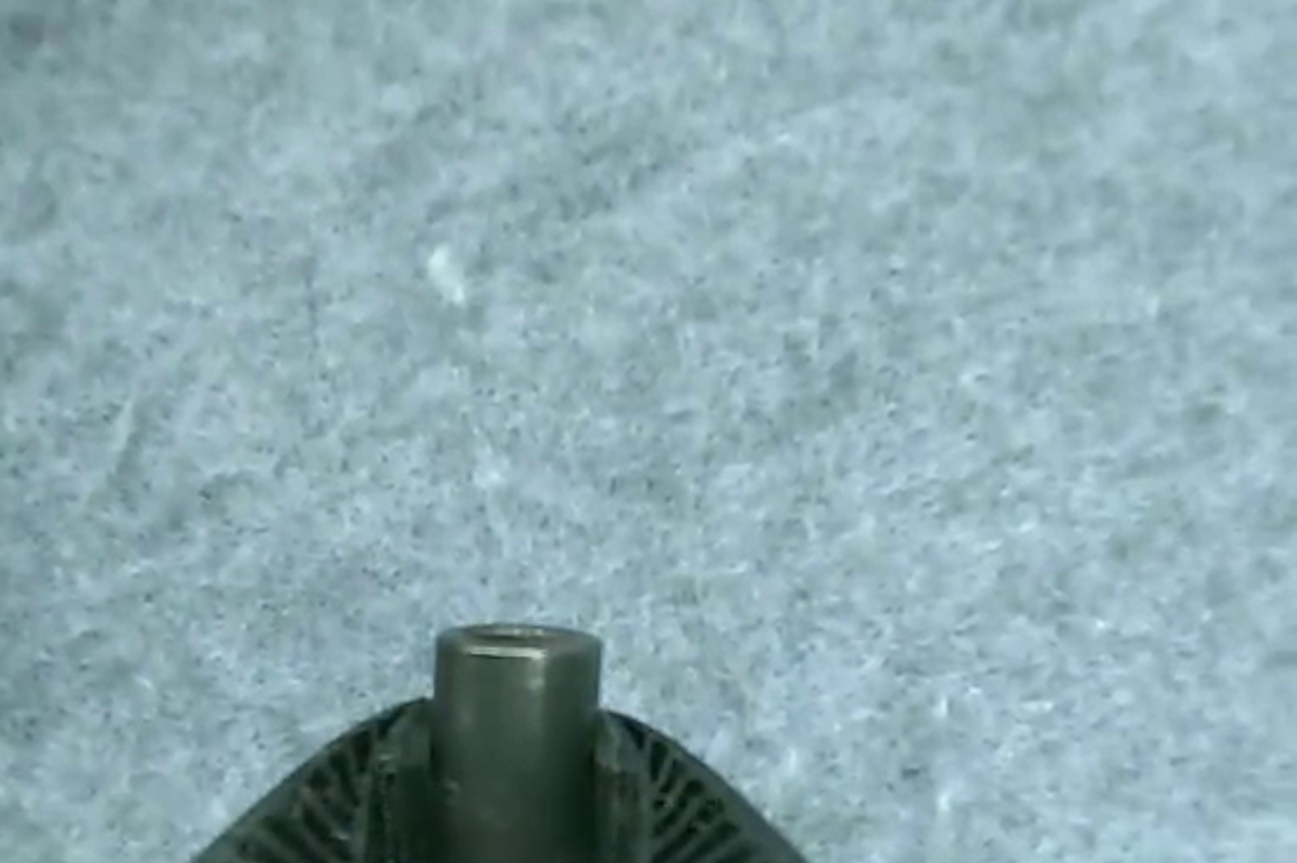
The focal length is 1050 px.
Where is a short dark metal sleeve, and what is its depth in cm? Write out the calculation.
Location: (512, 685)
Edges: (438, 798), (592, 804)
Size in the image = √((592 − 438)² + (804 − 798)²) = 154 px
Actual size ≈ 1.7 cm
Depth = focal length × actual size ÷ size in the image = 1050 × 1.7 ÷ 154 = 11.6 cm
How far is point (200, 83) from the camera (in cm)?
16.6
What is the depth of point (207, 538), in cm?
16.3
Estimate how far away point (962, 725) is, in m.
0.151
